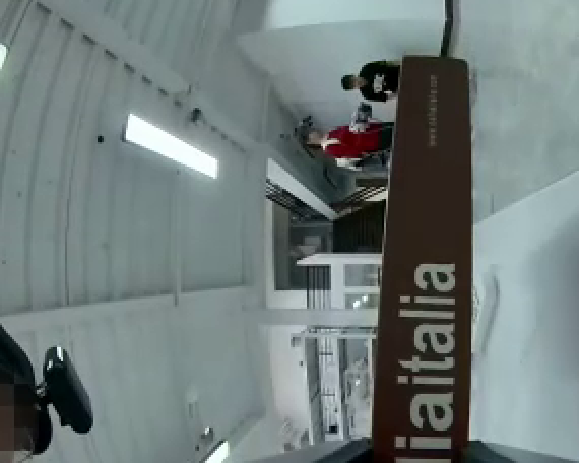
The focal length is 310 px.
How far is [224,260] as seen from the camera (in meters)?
4.31

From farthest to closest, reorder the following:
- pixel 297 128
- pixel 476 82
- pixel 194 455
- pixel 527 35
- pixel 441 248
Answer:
pixel 297 128 → pixel 194 455 → pixel 476 82 → pixel 527 35 → pixel 441 248

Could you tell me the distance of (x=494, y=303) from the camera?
322mm

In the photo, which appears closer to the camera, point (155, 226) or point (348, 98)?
point (155, 226)

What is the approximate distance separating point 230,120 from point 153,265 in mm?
2054

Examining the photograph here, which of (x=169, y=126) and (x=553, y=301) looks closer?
(x=553, y=301)

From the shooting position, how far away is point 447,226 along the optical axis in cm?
9.6

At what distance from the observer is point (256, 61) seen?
462.0 cm

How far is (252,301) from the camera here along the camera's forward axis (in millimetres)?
4712

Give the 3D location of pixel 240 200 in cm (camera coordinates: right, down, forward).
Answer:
(-69.3, -44.5, 473.1)

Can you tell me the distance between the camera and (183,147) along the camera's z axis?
3091 mm

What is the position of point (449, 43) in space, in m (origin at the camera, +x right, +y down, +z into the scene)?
(1.808, -2.541, 3.471)

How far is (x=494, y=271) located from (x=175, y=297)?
3.45 meters

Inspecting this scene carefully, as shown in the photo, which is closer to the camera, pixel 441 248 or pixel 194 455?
pixel 441 248

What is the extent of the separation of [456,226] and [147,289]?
3.38 metres

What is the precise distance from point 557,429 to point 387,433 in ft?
0.62

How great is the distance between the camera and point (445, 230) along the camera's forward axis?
0.10 metres

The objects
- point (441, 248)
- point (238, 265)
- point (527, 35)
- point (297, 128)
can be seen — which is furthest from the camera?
point (297, 128)

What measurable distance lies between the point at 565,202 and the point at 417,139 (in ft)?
0.51

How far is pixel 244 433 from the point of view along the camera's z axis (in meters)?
3.90

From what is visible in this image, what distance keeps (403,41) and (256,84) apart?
227.6 centimetres

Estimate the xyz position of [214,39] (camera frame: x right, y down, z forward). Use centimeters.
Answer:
(-106.2, -236.4, 394.4)

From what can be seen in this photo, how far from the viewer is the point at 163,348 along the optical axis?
3.16 meters
